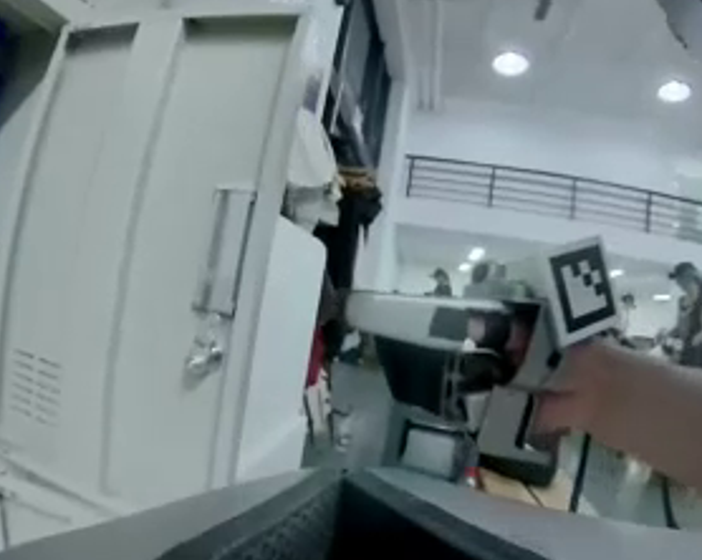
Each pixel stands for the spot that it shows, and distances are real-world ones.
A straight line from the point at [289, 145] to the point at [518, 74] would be 246.3 in long.
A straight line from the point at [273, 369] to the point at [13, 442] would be 23.2 in long.
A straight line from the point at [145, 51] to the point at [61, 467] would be 14.8 in long.
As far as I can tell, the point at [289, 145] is 10.5 in from the camera.
